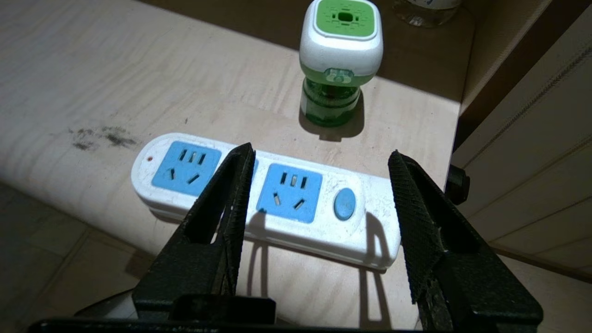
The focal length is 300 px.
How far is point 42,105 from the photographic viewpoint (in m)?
0.251

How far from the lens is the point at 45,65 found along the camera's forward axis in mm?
273

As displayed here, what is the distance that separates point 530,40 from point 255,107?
19.4 centimetres

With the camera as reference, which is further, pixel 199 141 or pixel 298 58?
pixel 298 58

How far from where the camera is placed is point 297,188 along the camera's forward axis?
179mm

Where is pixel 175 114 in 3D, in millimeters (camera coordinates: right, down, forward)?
(-100, -44, 247)

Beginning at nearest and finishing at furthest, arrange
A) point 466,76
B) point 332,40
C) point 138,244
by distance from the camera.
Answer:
point 332,40 → point 138,244 → point 466,76

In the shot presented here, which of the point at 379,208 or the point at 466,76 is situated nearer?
the point at 379,208

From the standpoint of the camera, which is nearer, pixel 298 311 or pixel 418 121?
pixel 298 311

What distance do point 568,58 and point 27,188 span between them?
394mm

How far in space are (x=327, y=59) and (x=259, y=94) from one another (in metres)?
0.098

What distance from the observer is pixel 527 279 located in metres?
0.885

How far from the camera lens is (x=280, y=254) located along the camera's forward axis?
7.58 inches

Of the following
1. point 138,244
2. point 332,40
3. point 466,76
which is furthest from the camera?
point 466,76

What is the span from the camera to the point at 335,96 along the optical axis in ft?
0.669

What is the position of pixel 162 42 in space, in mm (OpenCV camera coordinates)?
(-130, -121, 288)

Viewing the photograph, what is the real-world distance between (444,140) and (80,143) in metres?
0.284

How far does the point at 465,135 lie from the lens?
25.9 centimetres

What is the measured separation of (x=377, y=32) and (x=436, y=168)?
107mm

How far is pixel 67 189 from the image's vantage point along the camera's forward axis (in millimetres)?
221

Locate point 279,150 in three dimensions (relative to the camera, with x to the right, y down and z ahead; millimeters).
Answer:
(-13, -13, 228)

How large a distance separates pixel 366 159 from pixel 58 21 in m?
0.335

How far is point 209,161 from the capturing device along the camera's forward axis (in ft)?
0.621
